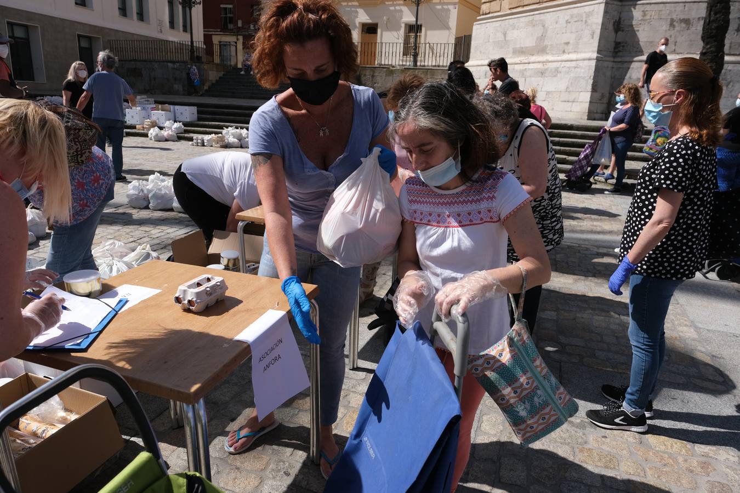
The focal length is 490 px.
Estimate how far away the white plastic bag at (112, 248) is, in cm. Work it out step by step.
Edge pixels: (92, 250), (132, 250)
Physical span ≈ 33.7 cm
Span in pixels = 132 - 92 = 40 px
Depth = focal length × physical span / span in pixels = 490 × 33.7 / 40 = 412.8 cm
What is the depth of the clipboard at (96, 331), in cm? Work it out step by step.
Edge pixels: (27, 349), (126, 298)
Physical span ≈ 34.9 cm
Span in pixels = √((126 - 27)² + (349 - 298)²) = 111 px
Depth = focal length × physical span / span in pixels = 490 × 34.9 / 111 = 154.1 cm
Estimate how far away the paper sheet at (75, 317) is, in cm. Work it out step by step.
Edge pixels: (41, 293), (108, 313)
Physical span ≈ 24.1 cm
Span in pixels = √((108 - 41)² + (313 - 293)²) = 70 px
Depth = focal length × physical span / span in pixels = 490 × 24.1 / 70 = 168.7 cm
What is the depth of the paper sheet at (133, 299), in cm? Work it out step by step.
Edge pixels: (98, 297), (160, 289)
Physical span ≈ 24.8 cm
Span in pixels = √((160 - 98)² + (297 - 289)²) = 63 px
Depth = focal length × physical span / span in pixels = 490 × 24.8 / 63 = 192.9 cm
